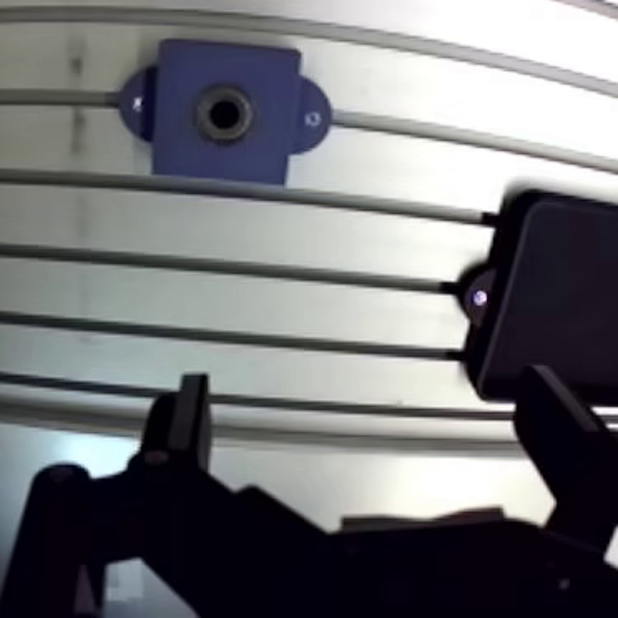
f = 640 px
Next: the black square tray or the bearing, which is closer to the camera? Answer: The bearing
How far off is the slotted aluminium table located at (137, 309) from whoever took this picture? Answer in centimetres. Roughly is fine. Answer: 41cm
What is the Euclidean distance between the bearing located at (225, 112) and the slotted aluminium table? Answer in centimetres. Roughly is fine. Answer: 15cm
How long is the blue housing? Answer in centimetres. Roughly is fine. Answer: 12cm
